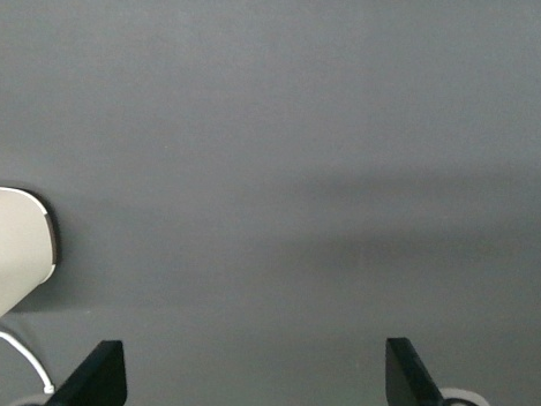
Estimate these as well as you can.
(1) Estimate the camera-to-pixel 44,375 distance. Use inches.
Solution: Pixel 44,375 sits 25.8 inches from the camera.
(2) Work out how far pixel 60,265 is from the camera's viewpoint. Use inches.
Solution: Measured from the camera, pixel 60,265 is 24.1 inches away.
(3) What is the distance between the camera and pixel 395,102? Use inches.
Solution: From the viewpoint of this photo, pixel 395,102 is 21.1 inches away.
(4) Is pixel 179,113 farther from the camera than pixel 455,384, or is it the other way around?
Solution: Out of pixel 179,113 and pixel 455,384, the one further from the camera is pixel 455,384.
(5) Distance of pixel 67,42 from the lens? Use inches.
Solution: Looking through the camera, pixel 67,42 is about 20.8 inches away.
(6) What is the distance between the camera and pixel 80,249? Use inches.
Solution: Looking through the camera, pixel 80,249 is about 23.8 inches away.
